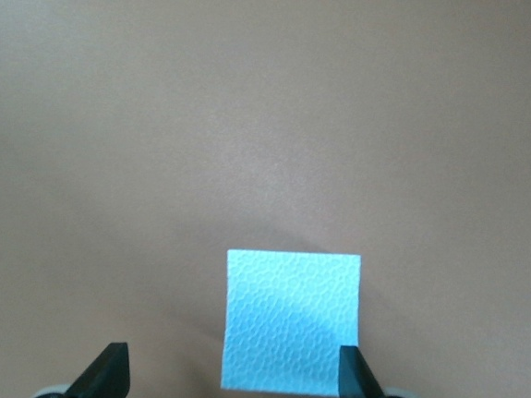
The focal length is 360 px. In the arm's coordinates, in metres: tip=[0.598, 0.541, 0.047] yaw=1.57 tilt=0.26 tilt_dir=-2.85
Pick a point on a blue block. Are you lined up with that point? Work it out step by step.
Blue block: at (293, 319)
Going straight down, the gripper lands at: (237, 353)
Gap right in the picture ≈ 0.026 m
Gap up in the picture ≈ 0.017 m
Picture right, in the arm's axes = (cos(yaw), sin(yaw)) = (cos(1.57), sin(1.57)) = (0.001, 1.000)
Picture up, in the arm's axes = (-sin(yaw), cos(yaw)) = (-1.000, 0.001)
Move = gap right × picture right + gap up × picture up = 0.026 × (0.001, 1.000) + 0.017 × (-1.000, 0.001) = (-0.017, 0.026) m
Target = tip + move = (0.598, 0.541) + (-0.017, 0.026) = (0.581, 0.567) m
Distance to move = √((-0.017)² + 0.026²) = 0.031 m
Lined up (within 0.02 m)? 0.031 ≥ 0.02, so no
